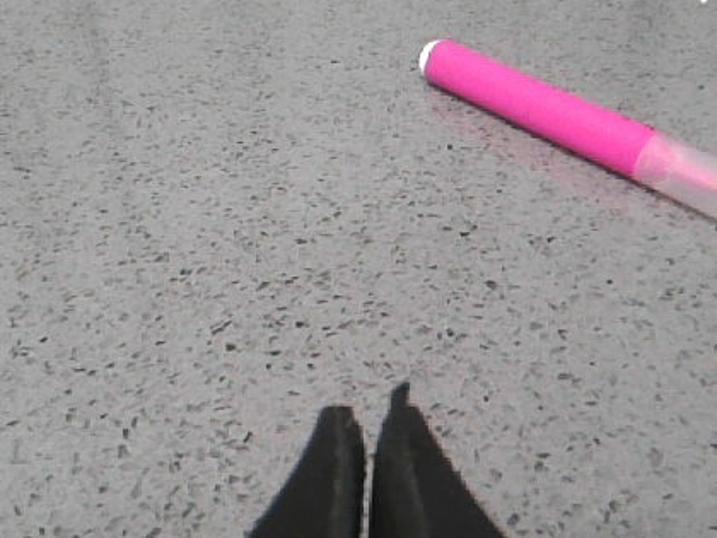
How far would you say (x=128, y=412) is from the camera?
0.181 metres

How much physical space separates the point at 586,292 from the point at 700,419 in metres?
0.044

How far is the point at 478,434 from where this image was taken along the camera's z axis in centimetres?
17.2

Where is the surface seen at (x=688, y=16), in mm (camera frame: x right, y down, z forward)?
(140, -107, 349)

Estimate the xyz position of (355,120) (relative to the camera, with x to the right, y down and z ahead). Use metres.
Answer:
(-0.001, -0.051, 0.286)

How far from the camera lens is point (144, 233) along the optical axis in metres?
0.235

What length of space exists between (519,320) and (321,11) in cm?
22.6

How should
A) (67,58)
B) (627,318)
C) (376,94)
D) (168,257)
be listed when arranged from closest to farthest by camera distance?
(627,318) < (168,257) < (376,94) < (67,58)

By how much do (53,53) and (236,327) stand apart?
0.662ft

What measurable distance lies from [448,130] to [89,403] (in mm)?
148

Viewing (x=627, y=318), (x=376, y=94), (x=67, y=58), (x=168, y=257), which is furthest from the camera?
(x=67, y=58)

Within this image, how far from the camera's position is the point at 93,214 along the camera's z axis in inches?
9.57

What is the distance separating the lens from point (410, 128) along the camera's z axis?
27.9cm

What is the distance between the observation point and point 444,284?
21.0cm

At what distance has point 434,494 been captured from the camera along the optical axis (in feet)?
0.280

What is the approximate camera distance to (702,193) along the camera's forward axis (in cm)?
22.9

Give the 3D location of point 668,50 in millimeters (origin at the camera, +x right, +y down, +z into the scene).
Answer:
(120, -85, 321)

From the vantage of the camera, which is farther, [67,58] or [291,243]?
[67,58]

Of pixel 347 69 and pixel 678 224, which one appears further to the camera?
pixel 347 69

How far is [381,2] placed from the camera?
1.250ft

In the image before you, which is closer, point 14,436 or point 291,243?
point 14,436

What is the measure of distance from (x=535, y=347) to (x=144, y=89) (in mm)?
190

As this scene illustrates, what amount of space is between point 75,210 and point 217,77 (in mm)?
97
